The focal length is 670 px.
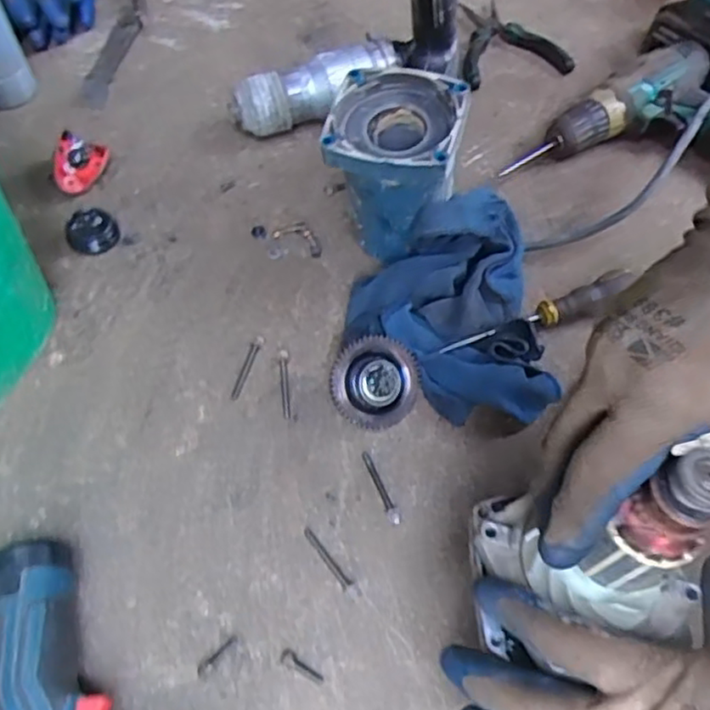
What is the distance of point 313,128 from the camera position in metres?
0.642

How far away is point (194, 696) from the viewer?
1.286 ft

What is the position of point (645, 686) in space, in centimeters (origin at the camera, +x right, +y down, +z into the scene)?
(12.2, 14.0, 28.1)

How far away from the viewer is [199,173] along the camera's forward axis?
0.619m

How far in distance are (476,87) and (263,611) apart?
0.542 m

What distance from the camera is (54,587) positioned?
38.5 cm

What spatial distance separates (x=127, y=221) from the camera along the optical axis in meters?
0.581

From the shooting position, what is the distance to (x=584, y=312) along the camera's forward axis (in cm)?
52.2

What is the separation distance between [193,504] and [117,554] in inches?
2.23

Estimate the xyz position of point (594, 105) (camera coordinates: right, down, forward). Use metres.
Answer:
(0.219, -0.228, 0.608)

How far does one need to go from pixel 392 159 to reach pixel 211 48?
1.264ft

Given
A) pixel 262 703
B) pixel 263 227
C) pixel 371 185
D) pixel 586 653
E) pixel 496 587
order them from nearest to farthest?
pixel 586 653 → pixel 496 587 → pixel 262 703 → pixel 371 185 → pixel 263 227

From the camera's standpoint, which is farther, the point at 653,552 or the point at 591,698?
the point at 591,698

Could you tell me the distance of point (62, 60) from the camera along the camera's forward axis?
700mm

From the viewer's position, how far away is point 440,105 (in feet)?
1.564

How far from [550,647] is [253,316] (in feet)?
1.094

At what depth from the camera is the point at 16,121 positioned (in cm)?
65.1

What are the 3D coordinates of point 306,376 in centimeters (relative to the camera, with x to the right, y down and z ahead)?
(-3.7, 1.6, 50.6)

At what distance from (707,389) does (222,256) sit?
1.376 ft

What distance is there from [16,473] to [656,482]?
16.15 inches

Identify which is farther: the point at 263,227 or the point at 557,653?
the point at 263,227

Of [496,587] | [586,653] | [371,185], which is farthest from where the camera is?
[371,185]

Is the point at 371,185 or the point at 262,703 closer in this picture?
the point at 262,703
